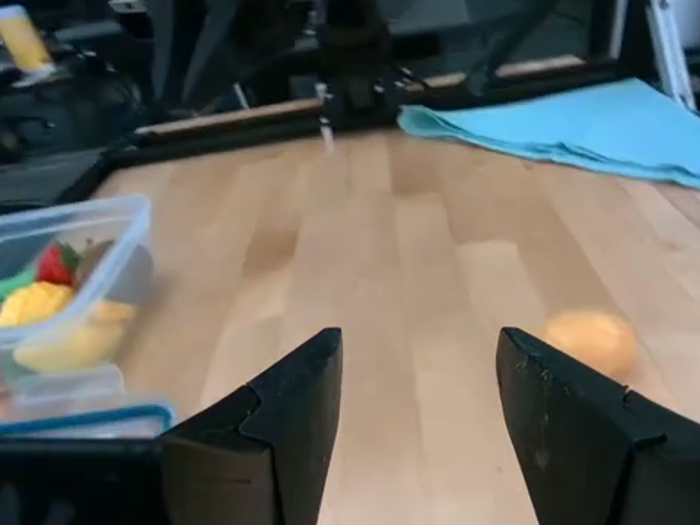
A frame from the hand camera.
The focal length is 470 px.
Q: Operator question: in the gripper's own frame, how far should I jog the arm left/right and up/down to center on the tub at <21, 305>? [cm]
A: 27.1 cm left; 8.6 cm down.
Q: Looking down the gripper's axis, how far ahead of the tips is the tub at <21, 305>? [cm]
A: 21.1 cm.
